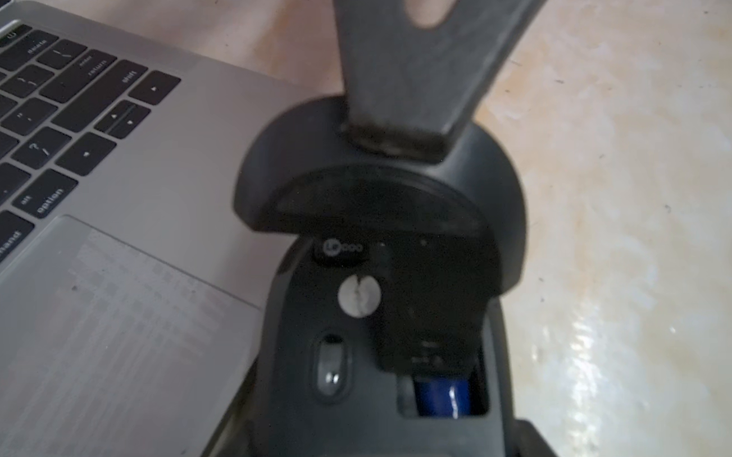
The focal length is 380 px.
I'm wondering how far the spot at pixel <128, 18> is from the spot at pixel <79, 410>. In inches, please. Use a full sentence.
Measured in 3D, the distance from the spot at pixel <79, 410> to the spot at pixel <128, 18> is 7.4 in.
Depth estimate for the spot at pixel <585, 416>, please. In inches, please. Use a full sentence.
The depth of the spot at pixel <585, 416> is 4.0 in.
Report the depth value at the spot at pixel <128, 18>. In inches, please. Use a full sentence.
As far as I can tell, the spot at pixel <128, 18> is 8.1 in from the camera.
